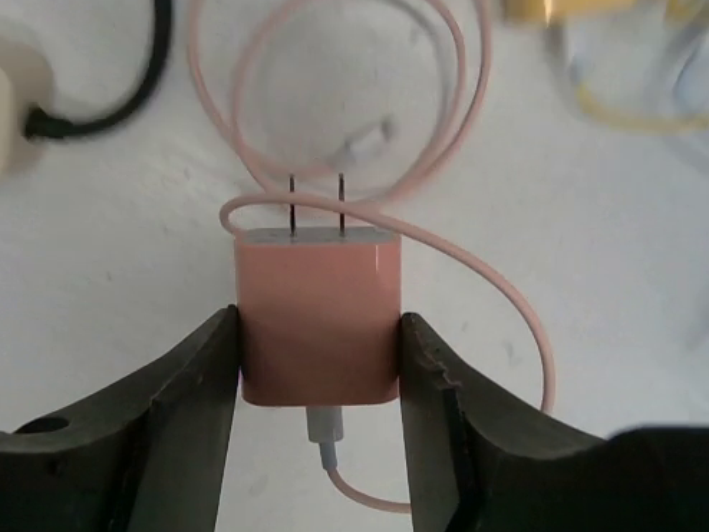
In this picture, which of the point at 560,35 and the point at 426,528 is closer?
the point at 426,528

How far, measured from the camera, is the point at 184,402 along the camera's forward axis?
0.296 feet

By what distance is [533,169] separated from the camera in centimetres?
24.1

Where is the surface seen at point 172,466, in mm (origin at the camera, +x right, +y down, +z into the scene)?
(-28, 31, 85)

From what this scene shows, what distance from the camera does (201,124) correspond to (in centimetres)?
22.3

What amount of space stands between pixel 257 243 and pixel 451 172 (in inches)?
4.97

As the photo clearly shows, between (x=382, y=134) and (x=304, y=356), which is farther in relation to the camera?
(x=382, y=134)

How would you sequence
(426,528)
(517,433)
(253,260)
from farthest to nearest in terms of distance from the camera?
(253,260) > (426,528) > (517,433)

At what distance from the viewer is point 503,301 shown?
0.265 metres

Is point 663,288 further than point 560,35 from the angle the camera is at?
Yes

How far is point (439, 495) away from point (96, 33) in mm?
204

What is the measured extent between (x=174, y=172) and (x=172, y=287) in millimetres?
52

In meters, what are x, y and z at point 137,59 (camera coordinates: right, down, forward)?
(-0.083, -0.079, 0.211)

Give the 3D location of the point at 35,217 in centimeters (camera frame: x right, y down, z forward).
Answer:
(-13.4, -2.0, 23.2)

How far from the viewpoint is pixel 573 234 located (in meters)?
0.254

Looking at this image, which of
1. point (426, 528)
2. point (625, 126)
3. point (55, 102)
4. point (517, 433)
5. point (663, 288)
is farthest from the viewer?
point (663, 288)

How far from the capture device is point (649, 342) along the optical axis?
280mm

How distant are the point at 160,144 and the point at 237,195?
0.037 m

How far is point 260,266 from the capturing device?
0.135 m

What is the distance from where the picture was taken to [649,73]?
9.01 inches

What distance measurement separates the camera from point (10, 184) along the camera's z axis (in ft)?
0.740

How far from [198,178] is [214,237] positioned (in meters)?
0.026

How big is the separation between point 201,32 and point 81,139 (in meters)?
0.065
